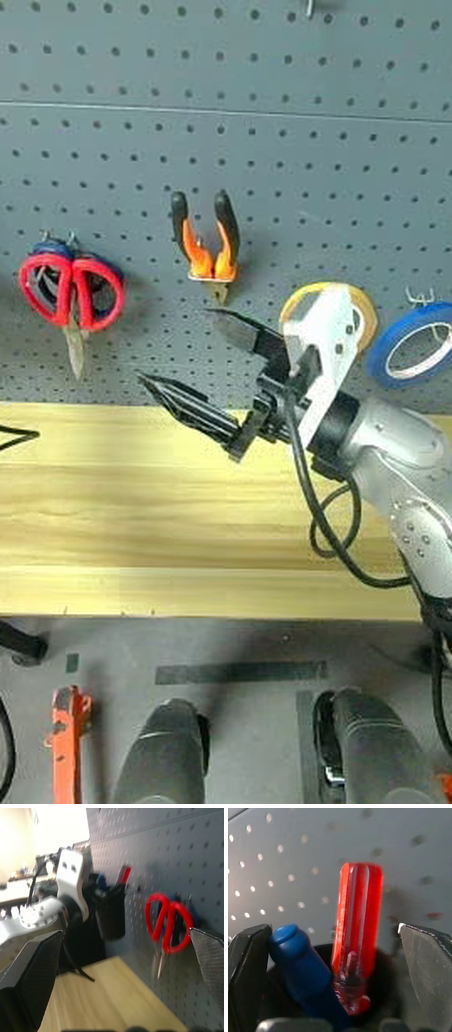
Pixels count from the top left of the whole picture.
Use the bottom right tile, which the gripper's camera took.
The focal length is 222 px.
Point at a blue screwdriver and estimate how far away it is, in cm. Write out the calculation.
Location: (301, 970)
Endpoints: (287, 990), (329, 970)
Size in the image = √((329 − 287)² + (990 − 970)²) = 47 px
True size ≈ 2.2 cm
Depth = focal length × true size ÷ size in the image = 222 × 2.2 ÷ 47 = 10.4 cm
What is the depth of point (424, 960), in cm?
8.2
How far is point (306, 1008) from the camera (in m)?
0.101
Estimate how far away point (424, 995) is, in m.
0.082
